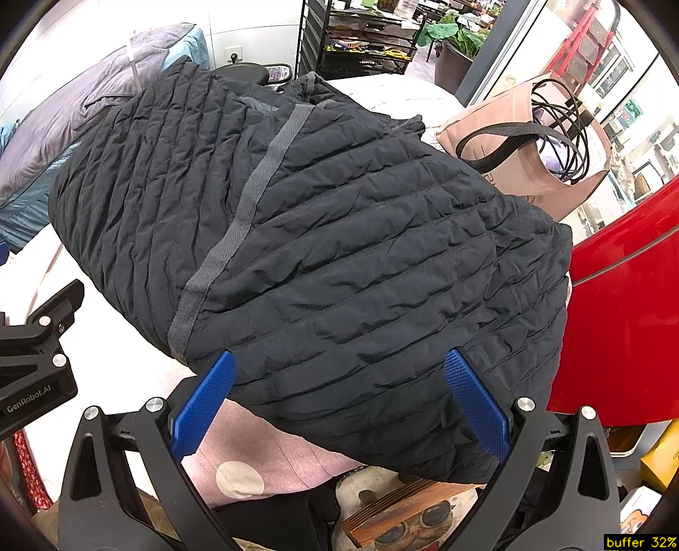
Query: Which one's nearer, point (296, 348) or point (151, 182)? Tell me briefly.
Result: point (296, 348)
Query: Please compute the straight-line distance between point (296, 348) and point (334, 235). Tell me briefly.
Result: Roughly 92 millimeters.
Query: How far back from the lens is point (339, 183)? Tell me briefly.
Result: The camera is 213 millimeters from point (339, 183).
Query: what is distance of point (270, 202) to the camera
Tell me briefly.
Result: 209 millimeters or so.
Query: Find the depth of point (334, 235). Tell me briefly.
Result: Roughly 201 millimeters from the viewpoint.
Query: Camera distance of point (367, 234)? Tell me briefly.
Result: The depth is 201 millimeters.
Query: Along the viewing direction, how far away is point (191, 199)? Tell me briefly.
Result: Point (191, 199) sits about 221 millimeters away.
